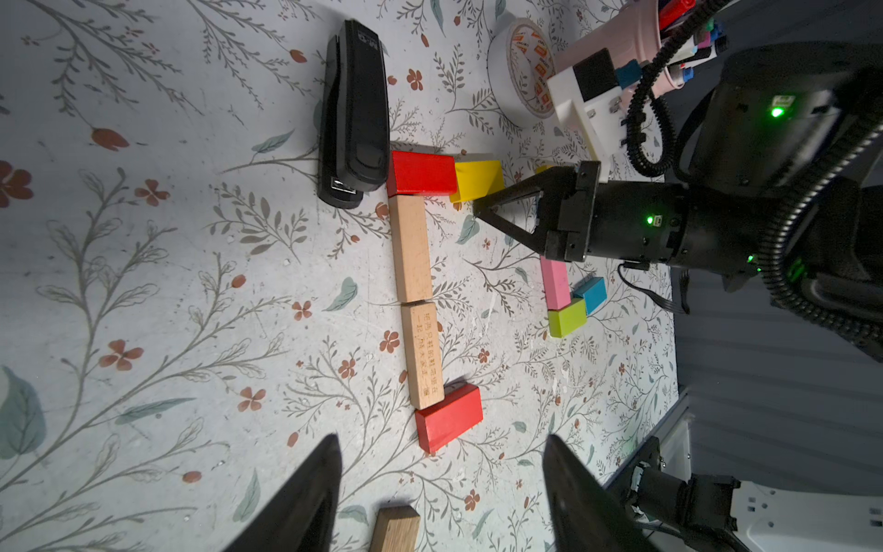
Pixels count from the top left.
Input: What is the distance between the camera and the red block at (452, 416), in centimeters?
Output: 25.4 centimeters
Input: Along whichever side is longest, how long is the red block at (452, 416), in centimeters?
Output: 6.1 centimeters
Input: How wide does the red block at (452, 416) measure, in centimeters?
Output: 3.3 centimeters
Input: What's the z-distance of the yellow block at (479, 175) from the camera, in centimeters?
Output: 27.7 centimeters
